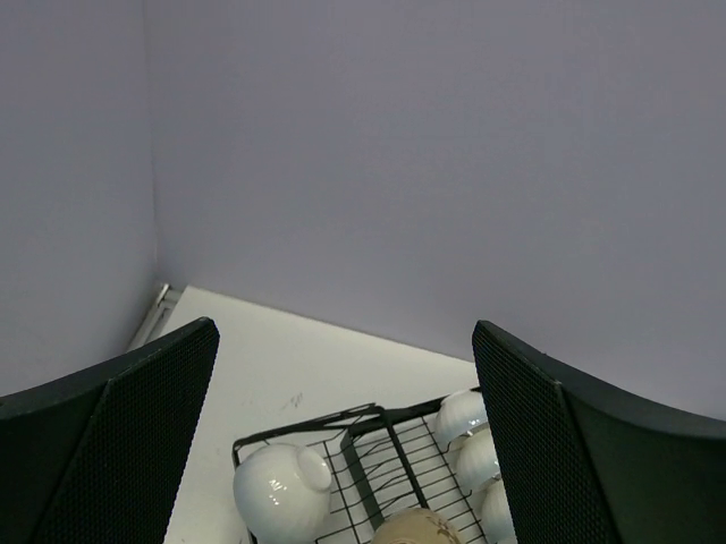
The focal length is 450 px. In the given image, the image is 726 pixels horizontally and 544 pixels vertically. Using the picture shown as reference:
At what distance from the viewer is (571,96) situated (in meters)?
0.521

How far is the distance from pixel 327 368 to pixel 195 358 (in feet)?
2.195

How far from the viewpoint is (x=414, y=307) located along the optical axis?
31.10 inches

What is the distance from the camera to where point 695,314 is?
72.8 cm

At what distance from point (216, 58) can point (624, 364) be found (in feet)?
2.801

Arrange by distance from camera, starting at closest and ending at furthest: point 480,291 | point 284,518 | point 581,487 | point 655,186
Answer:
point 581,487, point 284,518, point 655,186, point 480,291

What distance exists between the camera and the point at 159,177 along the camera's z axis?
0.667 metres

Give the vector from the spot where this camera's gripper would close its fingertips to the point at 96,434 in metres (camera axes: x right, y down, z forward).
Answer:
(-0.044, 0.012, -0.067)

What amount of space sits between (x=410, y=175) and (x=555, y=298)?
1.103ft

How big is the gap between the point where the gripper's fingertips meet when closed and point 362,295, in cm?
63.6

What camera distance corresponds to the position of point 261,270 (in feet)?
2.536

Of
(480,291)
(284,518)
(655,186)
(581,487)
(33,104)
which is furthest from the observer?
(480,291)

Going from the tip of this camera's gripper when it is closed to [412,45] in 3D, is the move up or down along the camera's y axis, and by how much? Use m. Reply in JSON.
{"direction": "up", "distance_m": 0.281}

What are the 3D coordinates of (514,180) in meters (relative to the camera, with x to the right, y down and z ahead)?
(0.209, -0.128, 0.603)

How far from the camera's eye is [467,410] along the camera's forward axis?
2.187ft

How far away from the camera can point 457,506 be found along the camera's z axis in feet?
2.168

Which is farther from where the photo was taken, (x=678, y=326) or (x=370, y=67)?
(x=678, y=326)

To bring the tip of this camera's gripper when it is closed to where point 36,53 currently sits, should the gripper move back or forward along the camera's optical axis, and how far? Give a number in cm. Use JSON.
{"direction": "forward", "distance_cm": 22.3}

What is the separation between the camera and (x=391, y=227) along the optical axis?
678 millimetres

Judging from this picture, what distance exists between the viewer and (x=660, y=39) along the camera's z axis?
470 mm

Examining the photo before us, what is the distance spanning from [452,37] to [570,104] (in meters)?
0.164

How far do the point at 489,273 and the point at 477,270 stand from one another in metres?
0.022

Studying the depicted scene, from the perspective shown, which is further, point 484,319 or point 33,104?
point 484,319

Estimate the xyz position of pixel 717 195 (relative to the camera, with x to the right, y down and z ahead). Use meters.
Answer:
(0.473, -0.106, 0.583)

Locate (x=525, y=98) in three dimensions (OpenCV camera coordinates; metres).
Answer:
(0.197, -0.212, 0.529)

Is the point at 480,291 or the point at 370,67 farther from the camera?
the point at 480,291

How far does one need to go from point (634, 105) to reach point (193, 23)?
52.9 centimetres
